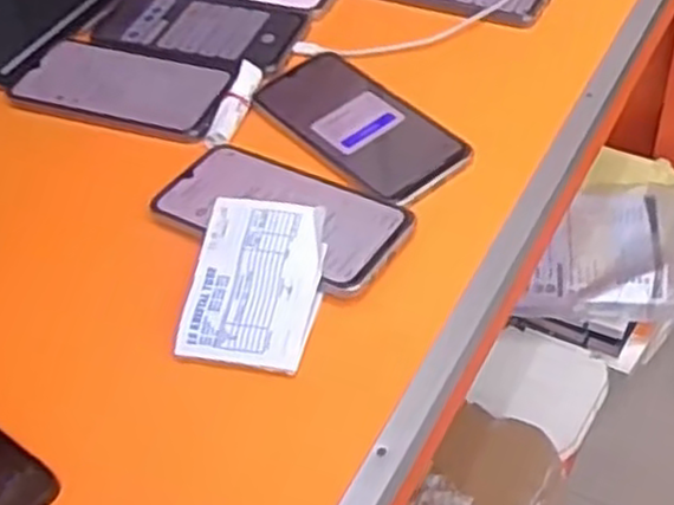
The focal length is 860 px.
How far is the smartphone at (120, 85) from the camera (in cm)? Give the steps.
Edge pixels: (27, 71), (218, 108)
Real size across the view ~ 15.0 cm
Size in the image = sqrt((218 - 27)**2 + (108 - 71)**2) = 195 px
Depth = focal length * real size / size in the image = 860 * 15.0 / 195 = 66.2 cm
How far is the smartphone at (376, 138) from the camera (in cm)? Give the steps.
Edge pixels: (280, 75), (438, 184)
Real size across the view ~ 14.1 cm
Size in the image = sqrt((438 - 280)**2 + (184 - 75)**2) = 192 px
Depth = focal length * real size / size in the image = 860 * 14.1 / 192 = 63.2 cm
